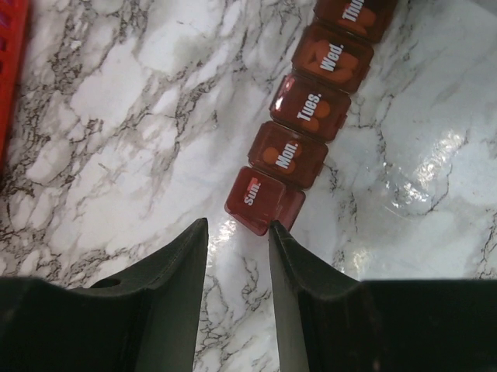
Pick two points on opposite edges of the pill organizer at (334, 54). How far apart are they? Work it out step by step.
Actual size ≈ 4.2 cm
Edge pixels: (276, 94), (343, 125)
Apparent size = √((343 - 276)² + (125 - 94)²) = 74 px
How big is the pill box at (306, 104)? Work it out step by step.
Actual size ≈ 4.2 cm
Edge pixels: (276, 92), (344, 121)
Apparent size = √((344 - 276)² + (121 - 92)²) = 74 px
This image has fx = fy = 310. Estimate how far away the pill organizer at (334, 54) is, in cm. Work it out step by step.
Depth = focal length · actual size / apparent size = 310 · 4.2 / 74 = 17.6 cm
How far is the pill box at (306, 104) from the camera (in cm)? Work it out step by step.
Depth = focal length · actual size / apparent size = 310 · 4.2 / 74 = 17.6 cm
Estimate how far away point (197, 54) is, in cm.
19.7
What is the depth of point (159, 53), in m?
0.200
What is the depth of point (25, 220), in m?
0.217
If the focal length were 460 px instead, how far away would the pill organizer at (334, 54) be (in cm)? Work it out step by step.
Depth = focal length · actual size / apparent size = 460 · 4.2 / 74 = 26.1 cm
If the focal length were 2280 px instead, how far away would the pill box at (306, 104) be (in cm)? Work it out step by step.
Depth = focal length · actual size / apparent size = 2280 · 4.2 / 74 = 129.4 cm
